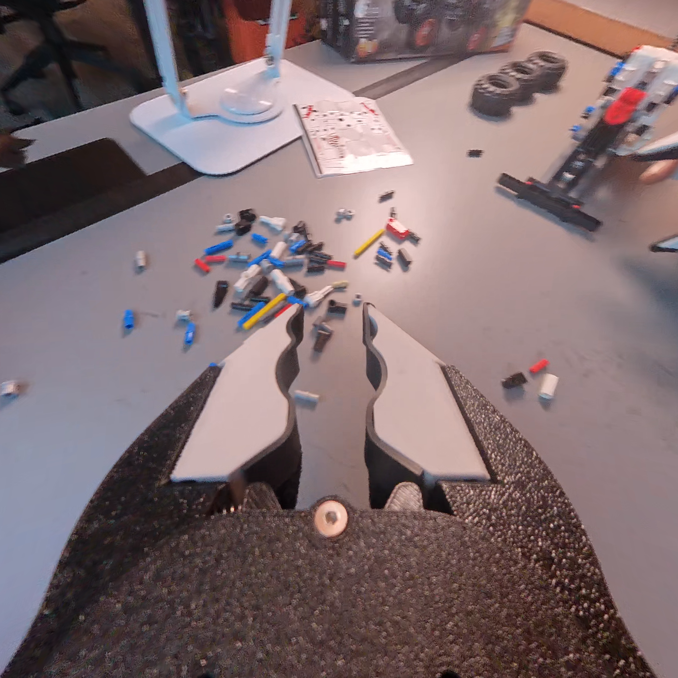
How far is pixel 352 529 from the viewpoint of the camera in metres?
0.051

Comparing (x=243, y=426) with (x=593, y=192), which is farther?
(x=593, y=192)

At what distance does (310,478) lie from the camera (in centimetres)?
16.7

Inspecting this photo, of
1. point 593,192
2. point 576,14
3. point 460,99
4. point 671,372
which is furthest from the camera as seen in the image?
point 576,14

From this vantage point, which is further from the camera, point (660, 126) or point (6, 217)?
point (660, 126)

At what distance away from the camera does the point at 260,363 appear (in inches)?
3.79

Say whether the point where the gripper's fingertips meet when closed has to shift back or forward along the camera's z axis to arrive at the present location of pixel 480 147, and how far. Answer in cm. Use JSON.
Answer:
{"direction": "forward", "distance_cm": 17.5}

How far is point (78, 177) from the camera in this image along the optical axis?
0.272 meters

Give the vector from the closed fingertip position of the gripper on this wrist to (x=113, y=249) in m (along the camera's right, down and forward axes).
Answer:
(-0.187, -0.060, 0.083)

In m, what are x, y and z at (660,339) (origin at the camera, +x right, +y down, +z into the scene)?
(0.250, 0.001, 0.222)

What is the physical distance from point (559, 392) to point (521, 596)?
200 millimetres

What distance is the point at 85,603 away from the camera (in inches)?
1.78

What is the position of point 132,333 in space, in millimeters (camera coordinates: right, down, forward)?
(-147, -4, 202)

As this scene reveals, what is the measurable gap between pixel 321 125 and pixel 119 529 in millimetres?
385

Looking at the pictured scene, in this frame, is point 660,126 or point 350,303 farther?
point 660,126

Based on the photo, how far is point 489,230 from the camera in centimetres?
26.8

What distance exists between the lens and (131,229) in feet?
0.807

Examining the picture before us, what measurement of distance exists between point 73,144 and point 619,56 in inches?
30.63

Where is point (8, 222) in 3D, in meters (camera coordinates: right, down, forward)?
(-0.280, -0.098, 0.241)

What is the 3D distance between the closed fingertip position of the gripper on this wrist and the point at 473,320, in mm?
126

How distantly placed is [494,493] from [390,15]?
551 millimetres

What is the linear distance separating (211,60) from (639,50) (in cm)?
238.3

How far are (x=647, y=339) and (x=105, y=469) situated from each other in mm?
386

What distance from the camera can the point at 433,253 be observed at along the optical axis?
9.90 inches

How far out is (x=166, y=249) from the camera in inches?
9.37

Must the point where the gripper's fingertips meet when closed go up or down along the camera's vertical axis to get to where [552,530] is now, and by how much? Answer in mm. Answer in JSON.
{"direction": "down", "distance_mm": 51}

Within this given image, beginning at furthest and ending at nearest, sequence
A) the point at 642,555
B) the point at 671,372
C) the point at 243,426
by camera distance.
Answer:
the point at 671,372
the point at 642,555
the point at 243,426
